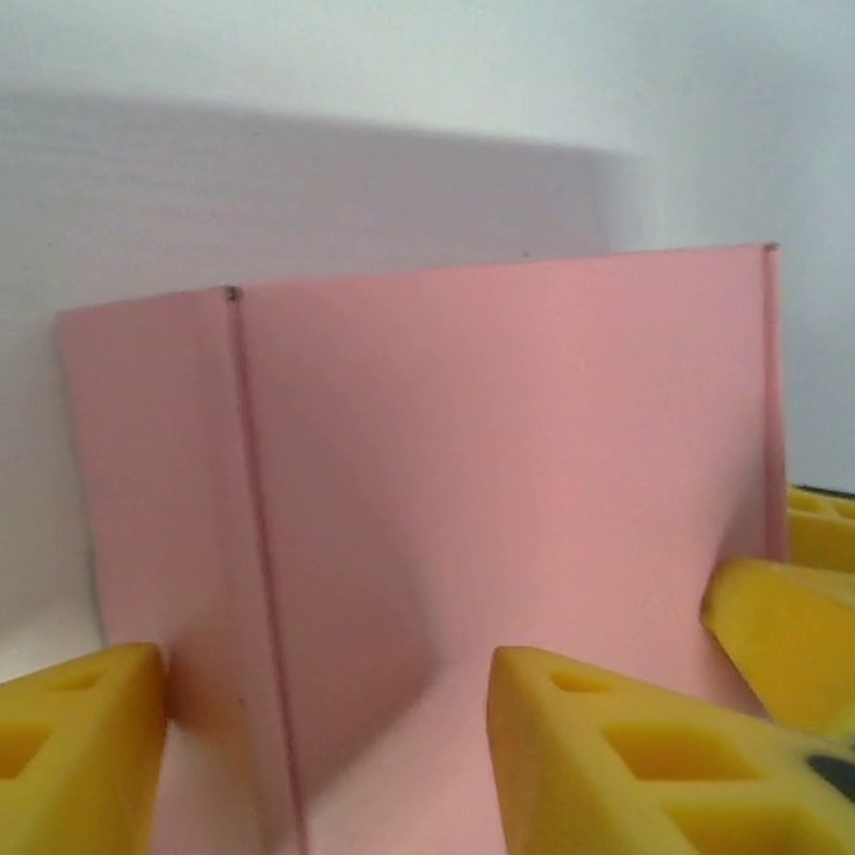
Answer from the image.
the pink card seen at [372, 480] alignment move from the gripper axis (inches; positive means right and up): [0.1, 0.9]
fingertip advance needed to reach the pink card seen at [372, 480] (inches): 0.4
